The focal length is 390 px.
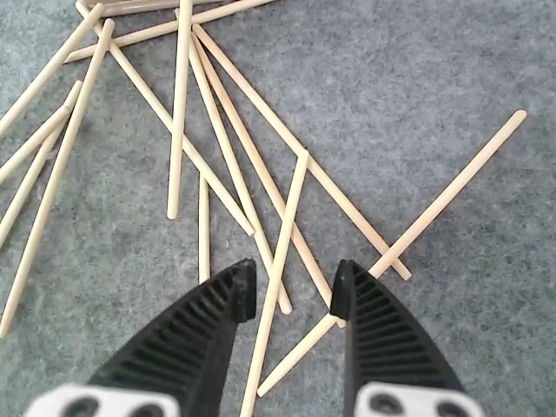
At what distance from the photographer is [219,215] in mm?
216

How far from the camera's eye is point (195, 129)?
229 millimetres

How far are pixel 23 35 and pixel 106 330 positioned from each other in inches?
8.13

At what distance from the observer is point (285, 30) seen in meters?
0.24

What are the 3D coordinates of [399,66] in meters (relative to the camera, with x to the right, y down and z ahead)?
(0.063, -0.080, 0.220)

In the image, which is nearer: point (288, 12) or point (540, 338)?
point (540, 338)

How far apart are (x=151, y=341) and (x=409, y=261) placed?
141 mm

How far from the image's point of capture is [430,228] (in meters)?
0.20

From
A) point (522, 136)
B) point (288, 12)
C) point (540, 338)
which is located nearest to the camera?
point (540, 338)

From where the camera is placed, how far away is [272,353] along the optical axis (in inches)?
7.72

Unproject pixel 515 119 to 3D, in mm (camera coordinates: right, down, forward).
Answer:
(119, -46, 204)

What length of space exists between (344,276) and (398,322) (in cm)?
2.4

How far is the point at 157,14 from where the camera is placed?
25.0 centimetres

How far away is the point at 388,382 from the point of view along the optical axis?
8.2cm

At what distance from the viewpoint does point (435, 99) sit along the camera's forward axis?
0.21 metres

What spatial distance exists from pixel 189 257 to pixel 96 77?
0.432 ft

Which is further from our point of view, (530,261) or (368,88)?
(368,88)

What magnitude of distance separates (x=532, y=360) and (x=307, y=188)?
0.13 metres

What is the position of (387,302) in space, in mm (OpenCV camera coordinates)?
(28, 27, 111)

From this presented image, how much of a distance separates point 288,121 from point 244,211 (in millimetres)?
57

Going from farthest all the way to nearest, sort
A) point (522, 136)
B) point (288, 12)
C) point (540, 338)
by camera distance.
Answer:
point (288, 12) > point (522, 136) > point (540, 338)

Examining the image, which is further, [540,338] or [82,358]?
[82,358]

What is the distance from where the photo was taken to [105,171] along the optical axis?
0.23 meters
